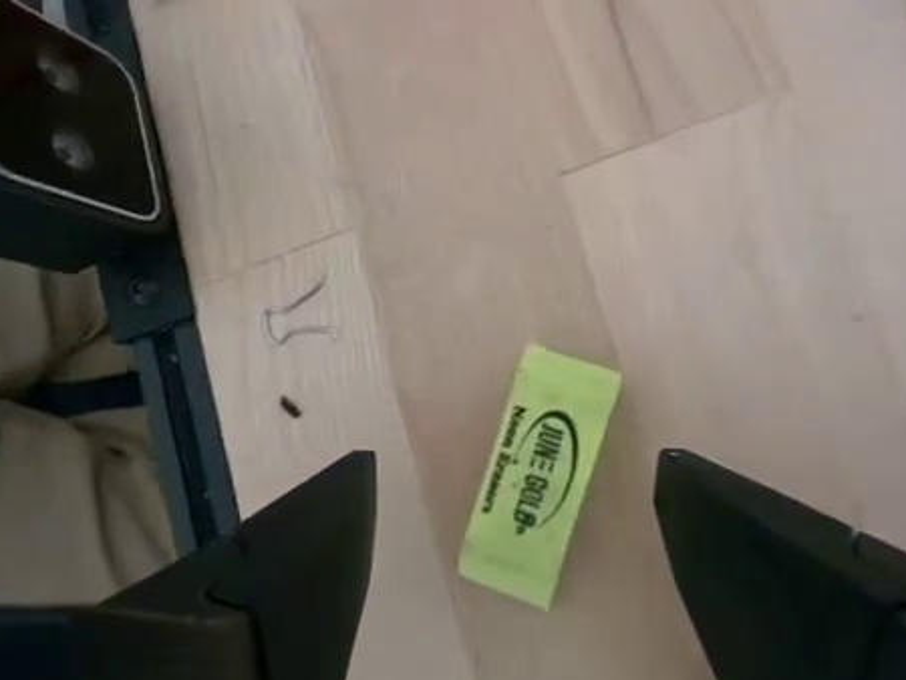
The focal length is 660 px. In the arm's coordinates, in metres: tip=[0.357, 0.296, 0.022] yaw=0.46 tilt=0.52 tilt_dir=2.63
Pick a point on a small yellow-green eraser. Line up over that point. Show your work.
Small yellow-green eraser: at (562, 389)
Spot straight below the gripper: (534, 467)
Gap right in the picture ≈ 0.006 m
Gap up in the picture ≈ 0.015 m
Picture right, in the arm's axes = (cos(yaw), sin(yaw)) = (cos(0.46), sin(0.46)) = (0.896, 0.444)
Picture up, in the arm's axes = (-sin(yaw), cos(yaw)) = (-0.444, 0.896)
Move = gap right × picture right + gap up × picture up = 0.006 × (0.896, 0.444) + 0.015 × (-0.444, 0.896) = (-0.001, 0.016) m
Goal = tip + move = (0.357, 0.296) + (-0.001, 0.016) = (0.356, 0.312) m
Distance to move = √((-0.001)² + 0.016²) = 0.016 m
Lined up before moving (within 0.02 m)? 0.016 < 0.02, so yes
